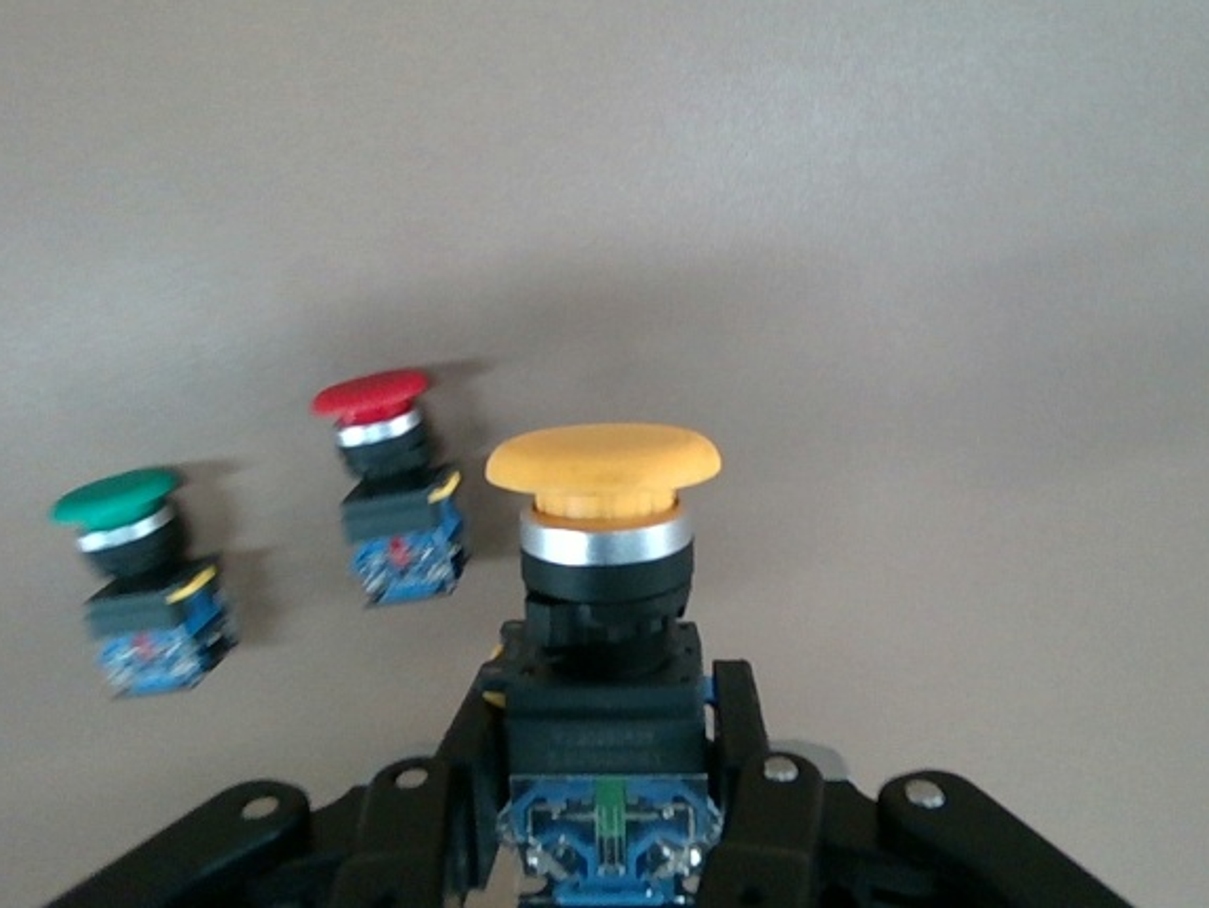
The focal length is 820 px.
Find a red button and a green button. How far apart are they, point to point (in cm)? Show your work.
Red button: pixel (380, 397), depth ≈ 27.1 cm
Green button: pixel (112, 502), depth ≈ 28.1 cm
Offset in the image plane ≈ 10.4 cm
Depth offset = 28.1 - 27.1 = 1.0 cm
Straight-line distance = sqrt(offset in the image plane^2 + depth offset^2) = sqrt(10.4^2 + 1.0^2) = 10.4 cm
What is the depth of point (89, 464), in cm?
30.9
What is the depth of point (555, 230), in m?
0.285
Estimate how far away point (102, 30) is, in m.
0.272
